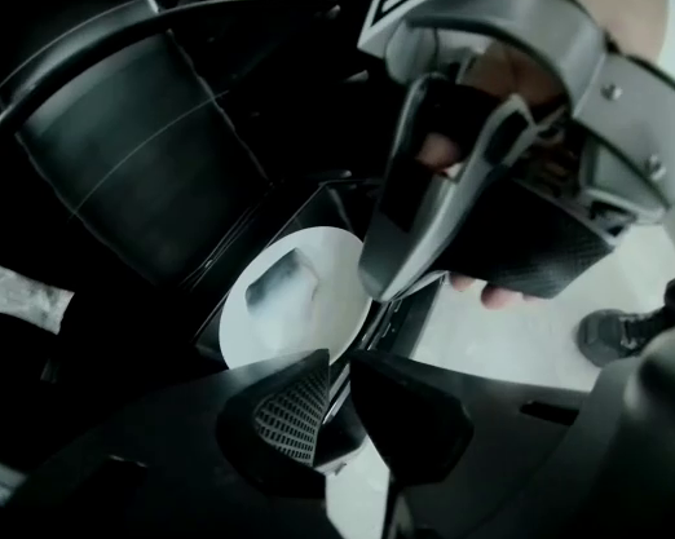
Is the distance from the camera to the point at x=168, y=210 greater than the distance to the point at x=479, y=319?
nope
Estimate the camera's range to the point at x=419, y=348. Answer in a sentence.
The depth is 33.0 cm.
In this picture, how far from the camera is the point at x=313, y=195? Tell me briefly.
Depth: 27.4 cm.
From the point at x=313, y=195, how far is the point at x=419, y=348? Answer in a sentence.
The distance is about 31.8 cm.
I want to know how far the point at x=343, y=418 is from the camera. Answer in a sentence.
It's 25.1 cm away.
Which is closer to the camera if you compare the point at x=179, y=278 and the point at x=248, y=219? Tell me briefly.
the point at x=179, y=278
